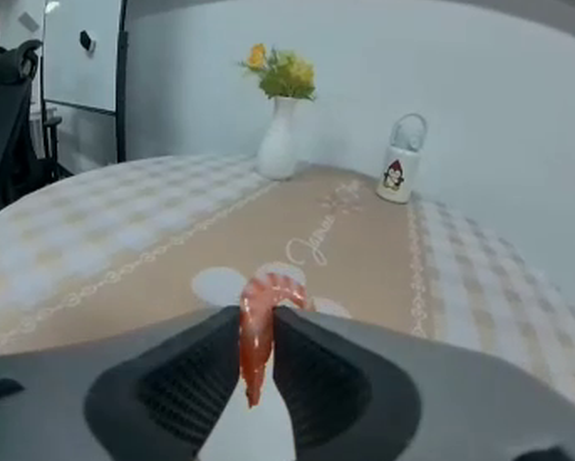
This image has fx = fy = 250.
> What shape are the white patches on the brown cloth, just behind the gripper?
Rounded ovals
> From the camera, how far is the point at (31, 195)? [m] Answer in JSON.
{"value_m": 0.327}
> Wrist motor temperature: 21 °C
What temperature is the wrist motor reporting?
The wrist motor is reporting 21 °C.
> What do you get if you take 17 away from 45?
It's 28
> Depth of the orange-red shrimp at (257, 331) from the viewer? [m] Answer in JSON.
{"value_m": 0.113}
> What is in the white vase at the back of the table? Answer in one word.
Flowers
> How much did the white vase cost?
I can't tell the vase's price from a photo.
